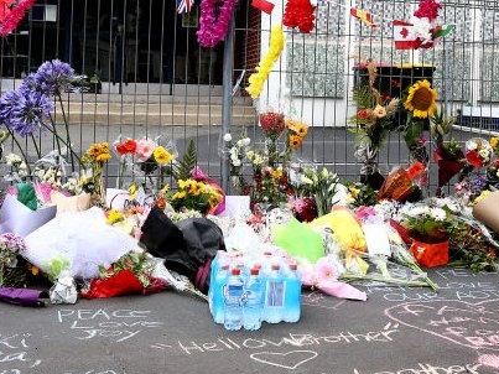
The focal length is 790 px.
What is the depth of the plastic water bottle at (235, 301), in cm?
474.2
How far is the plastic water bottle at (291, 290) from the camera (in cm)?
489.8
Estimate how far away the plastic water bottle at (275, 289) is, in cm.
483.6
